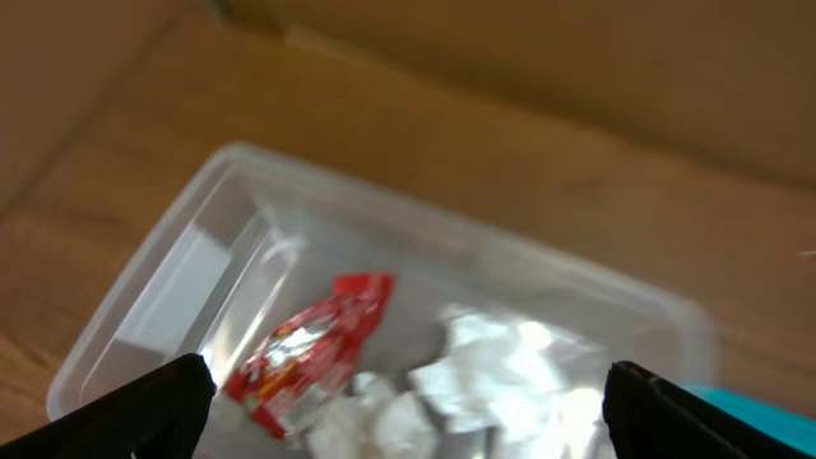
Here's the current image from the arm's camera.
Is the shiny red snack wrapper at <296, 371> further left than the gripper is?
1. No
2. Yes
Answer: 2.
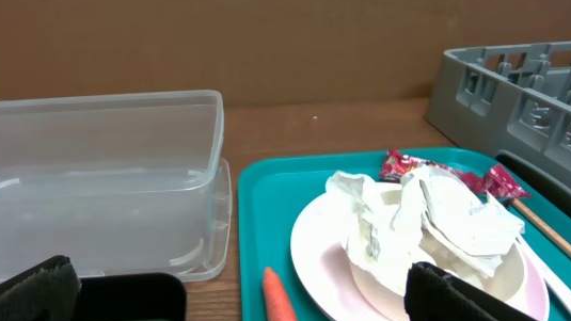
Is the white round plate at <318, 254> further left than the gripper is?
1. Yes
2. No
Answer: 2.
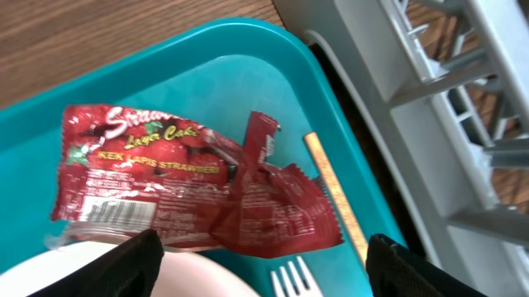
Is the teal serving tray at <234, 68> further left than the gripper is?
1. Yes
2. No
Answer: 1.
